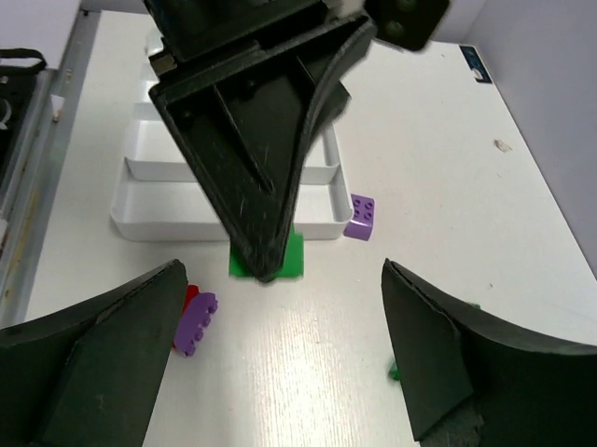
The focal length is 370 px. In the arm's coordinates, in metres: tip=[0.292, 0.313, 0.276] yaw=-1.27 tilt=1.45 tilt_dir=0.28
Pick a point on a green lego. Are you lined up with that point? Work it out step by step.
Green lego: at (293, 269)
Spot straight below the gripper: (283, 269)
Offset right in the picture: about 0.005 m
Offset up in the picture: about 0.002 m
Picture right, in the arm's axes = (cos(yaw), sin(yaw)) = (cos(-1.27), sin(-1.27)) = (0.296, -0.955)
Picture up, in the arm's axes = (-sin(yaw), cos(yaw)) = (0.955, 0.296)
Move = offset right * picture right + offset up * picture up = 0.005 * (0.296, -0.955) + 0.002 * (0.955, 0.296) = (0.003, -0.004) m
Target = tip + move = (0.292, 0.313) + (0.003, -0.004) = (0.295, 0.309) m
Distance to move = sqrt(0.003^2 + (-0.004)^2) = 0.005 m
Lined up (within 0.02 m)? 0.005 < 0.02, so yes
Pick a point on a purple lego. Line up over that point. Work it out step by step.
Purple lego: at (359, 228)
Spot straight below the gripper: (283, 269)
Offset right in the picture: about 0.128 m
Offset up in the picture: about 0.177 m
Picture right, in the arm's axes = (cos(yaw), sin(yaw)) = (cos(-1.27), sin(-1.27)) = (0.296, -0.955)
Picture up, in the arm's axes = (-sin(yaw), cos(yaw)) = (0.955, 0.296)
Move = offset right * picture right + offset up * picture up = 0.128 * (0.296, -0.955) + 0.177 * (0.955, 0.296) = (0.207, -0.070) m
Target = tip + move = (0.292, 0.313) + (0.207, -0.070) = (0.499, 0.243) m
Distance to move = sqrt(0.207^2 + (-0.070)^2) = 0.219 m
Lined up before the move (within 0.02 m)? 0.219 >= 0.02, so no
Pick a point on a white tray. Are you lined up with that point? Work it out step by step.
White tray: at (154, 157)
Spot straight below the gripper: (283, 269)
Offset right in the picture: about -0.137 m
Offset up in the picture: about 0.260 m
Picture right, in the arm's axes = (cos(yaw), sin(yaw)) = (cos(-1.27), sin(-1.27)) = (0.296, -0.955)
Picture up, in the arm's axes = (-sin(yaw), cos(yaw)) = (0.955, 0.296)
Move = offset right * picture right + offset up * picture up = -0.137 * (0.296, -0.955) + 0.260 * (0.955, 0.296) = (0.208, 0.208) m
Target = tip + move = (0.292, 0.313) + (0.208, 0.208) = (0.500, 0.521) m
Distance to move = sqrt(0.208^2 + 0.208^2) = 0.294 m
Lined up (within 0.02 m)? 0.294 >= 0.02, so no
